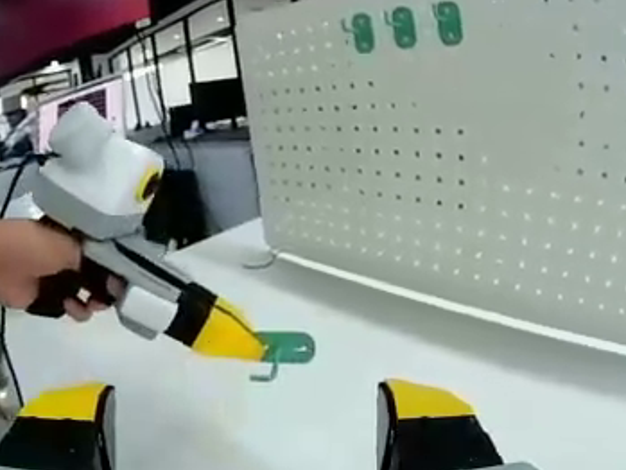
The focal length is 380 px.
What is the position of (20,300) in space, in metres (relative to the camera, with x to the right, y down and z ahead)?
(-0.193, 0.049, 0.197)

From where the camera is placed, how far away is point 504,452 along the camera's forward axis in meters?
0.23

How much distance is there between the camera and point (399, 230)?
446 millimetres

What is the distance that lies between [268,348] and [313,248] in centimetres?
32.2

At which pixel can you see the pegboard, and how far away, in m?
(528, 162), 0.320 m

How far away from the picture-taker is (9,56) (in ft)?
1.91

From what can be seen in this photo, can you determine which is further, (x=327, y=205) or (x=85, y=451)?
(x=327, y=205)

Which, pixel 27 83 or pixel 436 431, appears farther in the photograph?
pixel 27 83

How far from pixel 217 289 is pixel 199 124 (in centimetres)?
249.5

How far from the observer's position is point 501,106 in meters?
0.32

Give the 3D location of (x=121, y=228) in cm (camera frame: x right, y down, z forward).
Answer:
(-12.4, -0.3, 22.5)

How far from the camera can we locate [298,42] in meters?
0.43

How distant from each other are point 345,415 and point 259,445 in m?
0.08

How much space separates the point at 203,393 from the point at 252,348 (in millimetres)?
140

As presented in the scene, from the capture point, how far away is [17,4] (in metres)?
0.53

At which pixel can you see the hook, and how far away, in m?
(282,348), 0.240 m

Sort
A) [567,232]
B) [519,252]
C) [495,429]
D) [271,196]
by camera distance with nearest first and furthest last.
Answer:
[495,429] < [567,232] < [519,252] < [271,196]

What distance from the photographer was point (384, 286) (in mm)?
495

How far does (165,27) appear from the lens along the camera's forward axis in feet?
15.80
